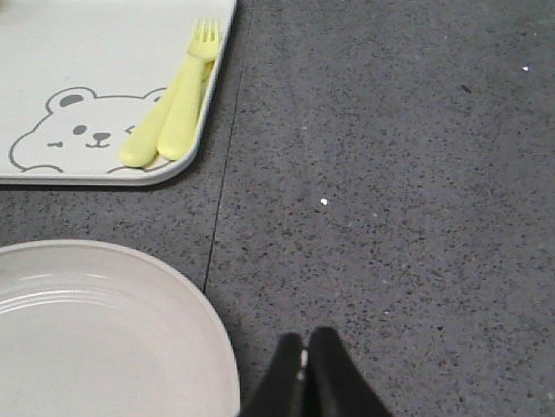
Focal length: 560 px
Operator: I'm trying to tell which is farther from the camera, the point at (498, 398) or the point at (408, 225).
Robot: point at (408, 225)
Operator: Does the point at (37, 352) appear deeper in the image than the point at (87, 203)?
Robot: no
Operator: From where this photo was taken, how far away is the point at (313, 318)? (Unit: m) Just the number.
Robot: 0.286
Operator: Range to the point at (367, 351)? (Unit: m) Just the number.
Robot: 0.270
